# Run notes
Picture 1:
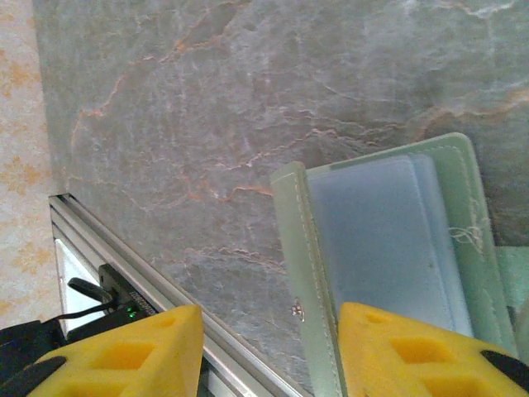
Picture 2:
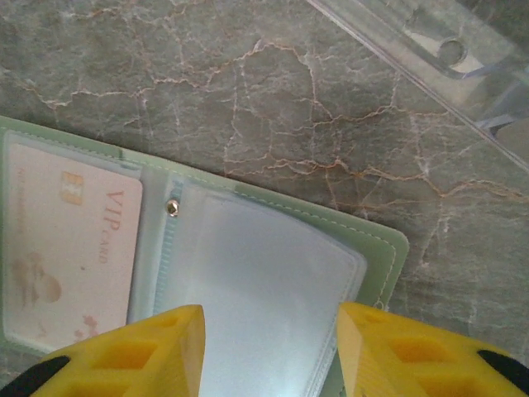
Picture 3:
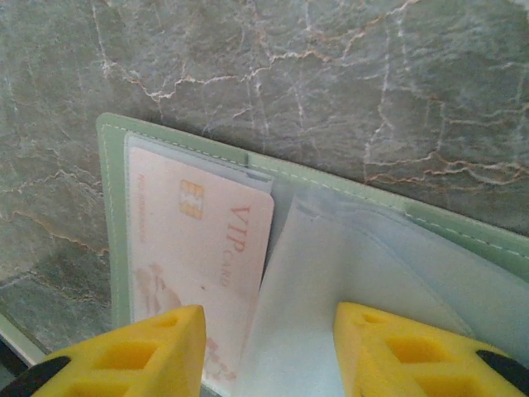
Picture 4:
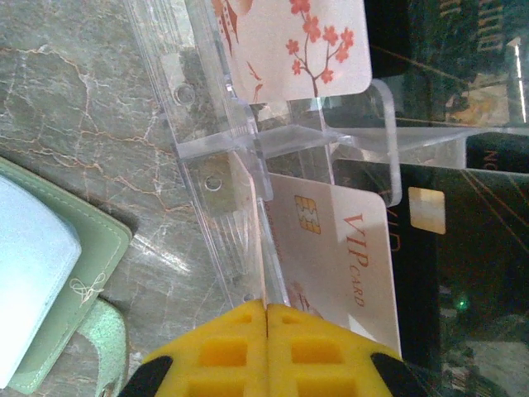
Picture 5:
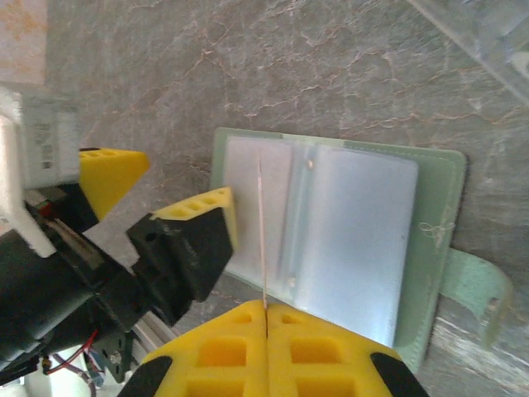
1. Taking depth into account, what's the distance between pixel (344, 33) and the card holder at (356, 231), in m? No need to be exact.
0.11 meters or so.
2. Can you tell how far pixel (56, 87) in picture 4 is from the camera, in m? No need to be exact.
Estimated at 0.12 meters.
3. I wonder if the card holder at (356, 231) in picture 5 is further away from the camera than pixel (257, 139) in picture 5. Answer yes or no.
no
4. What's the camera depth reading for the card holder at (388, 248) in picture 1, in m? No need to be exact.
That's 0.13 meters.
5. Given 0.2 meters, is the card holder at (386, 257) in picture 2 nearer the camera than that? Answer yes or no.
yes
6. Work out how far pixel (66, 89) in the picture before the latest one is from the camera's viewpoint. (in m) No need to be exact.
Around 0.12 meters.
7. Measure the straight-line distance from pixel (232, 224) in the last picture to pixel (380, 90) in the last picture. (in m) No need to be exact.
The distance is about 0.11 meters.
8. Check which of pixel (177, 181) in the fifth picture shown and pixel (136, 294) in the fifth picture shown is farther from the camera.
pixel (177, 181) in the fifth picture shown
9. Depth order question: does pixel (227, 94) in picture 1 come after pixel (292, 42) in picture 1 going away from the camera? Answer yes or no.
yes
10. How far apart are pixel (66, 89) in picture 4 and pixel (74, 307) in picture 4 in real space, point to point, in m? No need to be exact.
I'd say 0.10 meters.
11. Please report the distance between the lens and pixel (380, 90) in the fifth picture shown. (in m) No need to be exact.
The depth is 0.16 meters.
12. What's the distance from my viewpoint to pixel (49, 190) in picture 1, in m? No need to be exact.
0.50 meters.
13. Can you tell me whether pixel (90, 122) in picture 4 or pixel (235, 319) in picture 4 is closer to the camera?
Pixel (235, 319) in picture 4.
